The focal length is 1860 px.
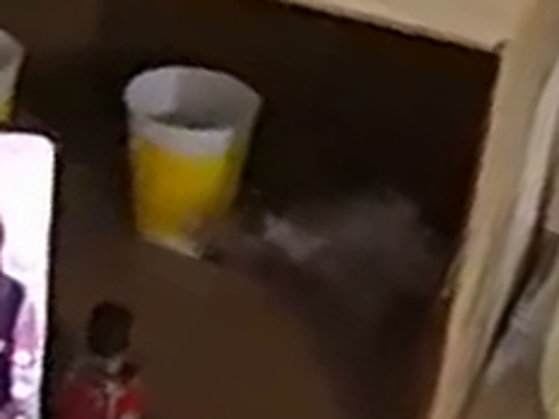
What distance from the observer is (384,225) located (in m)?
0.981

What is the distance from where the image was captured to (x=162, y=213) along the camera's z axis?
0.937m

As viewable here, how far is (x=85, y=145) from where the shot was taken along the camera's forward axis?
102.6 centimetres

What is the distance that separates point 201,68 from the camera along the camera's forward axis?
3.289 feet

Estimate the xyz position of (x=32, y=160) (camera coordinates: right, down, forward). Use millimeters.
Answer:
(-104, -21, 781)

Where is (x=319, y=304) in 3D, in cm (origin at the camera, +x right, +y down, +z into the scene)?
(2.0, 4.8, 93.7)

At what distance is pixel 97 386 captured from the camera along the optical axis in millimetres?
791

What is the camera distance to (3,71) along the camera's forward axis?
980mm

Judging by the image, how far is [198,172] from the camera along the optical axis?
0.937 meters

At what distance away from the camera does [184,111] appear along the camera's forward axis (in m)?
0.970

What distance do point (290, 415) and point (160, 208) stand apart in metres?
0.125

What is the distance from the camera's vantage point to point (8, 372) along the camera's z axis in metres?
0.803

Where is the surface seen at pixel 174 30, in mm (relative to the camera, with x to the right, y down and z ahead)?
(-56, -96, 996)
